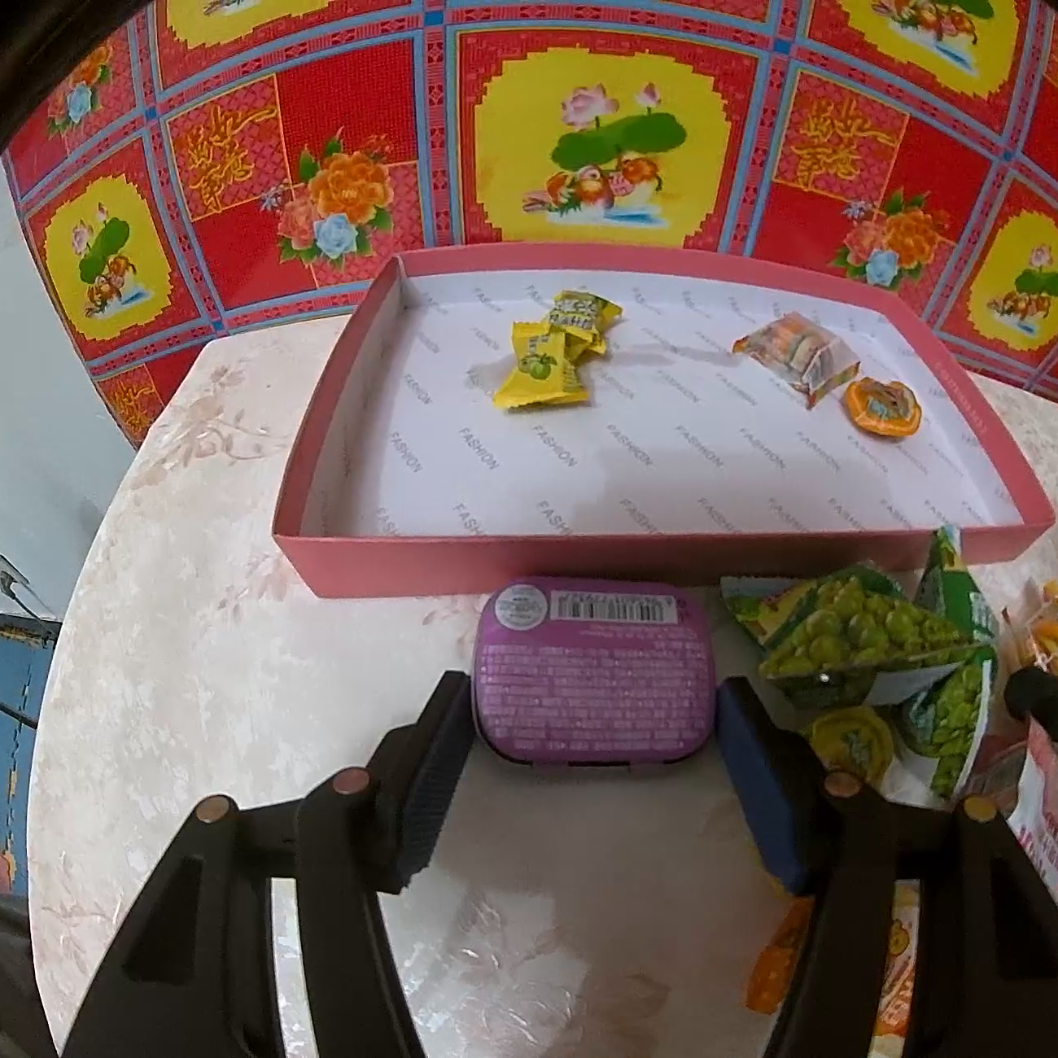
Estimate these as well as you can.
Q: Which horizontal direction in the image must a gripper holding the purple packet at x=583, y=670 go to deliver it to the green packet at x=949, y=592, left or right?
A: right
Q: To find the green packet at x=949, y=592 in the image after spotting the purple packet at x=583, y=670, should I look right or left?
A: right
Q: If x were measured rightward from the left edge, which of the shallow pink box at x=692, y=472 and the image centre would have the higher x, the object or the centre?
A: the object
